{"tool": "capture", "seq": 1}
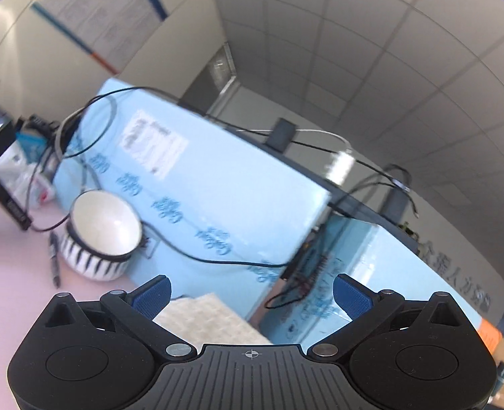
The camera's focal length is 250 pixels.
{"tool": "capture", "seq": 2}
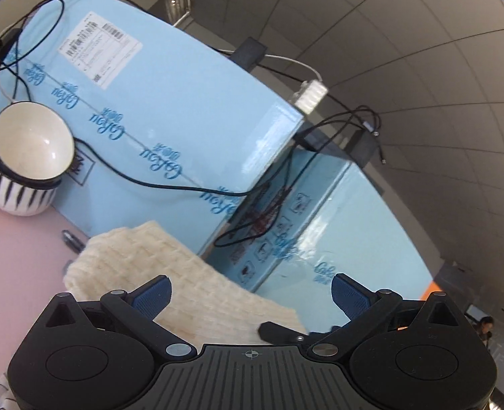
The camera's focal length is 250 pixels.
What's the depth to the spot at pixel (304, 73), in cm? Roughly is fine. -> 309 cm
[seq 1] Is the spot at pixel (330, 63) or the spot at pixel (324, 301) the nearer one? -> the spot at pixel (324, 301)
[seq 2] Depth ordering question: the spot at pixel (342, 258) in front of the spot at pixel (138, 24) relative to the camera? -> no
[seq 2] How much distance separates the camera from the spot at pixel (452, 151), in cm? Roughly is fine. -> 209 cm
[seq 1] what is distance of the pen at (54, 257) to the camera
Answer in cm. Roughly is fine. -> 25 cm
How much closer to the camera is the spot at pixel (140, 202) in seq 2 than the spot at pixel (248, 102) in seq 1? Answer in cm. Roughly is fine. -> 381 cm
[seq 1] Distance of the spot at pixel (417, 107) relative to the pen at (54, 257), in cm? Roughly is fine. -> 280 cm
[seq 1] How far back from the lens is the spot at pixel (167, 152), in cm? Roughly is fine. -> 36 cm
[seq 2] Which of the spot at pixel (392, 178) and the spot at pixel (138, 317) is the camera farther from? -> the spot at pixel (392, 178)
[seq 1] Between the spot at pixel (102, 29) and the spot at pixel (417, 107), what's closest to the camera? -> the spot at pixel (102, 29)
